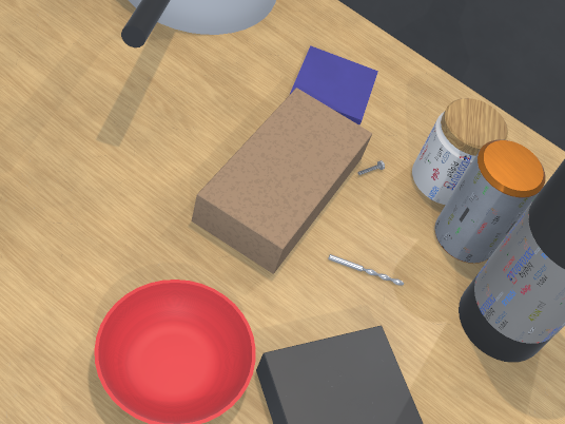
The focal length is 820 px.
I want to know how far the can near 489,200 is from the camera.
roughly 73.2 centimetres
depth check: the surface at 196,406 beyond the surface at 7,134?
no
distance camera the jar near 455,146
roughly 78.1 centimetres
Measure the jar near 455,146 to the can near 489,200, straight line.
roughly 7.5 centimetres
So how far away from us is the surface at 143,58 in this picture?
roughly 88.3 centimetres
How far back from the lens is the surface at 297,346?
roughly 68.4 centimetres
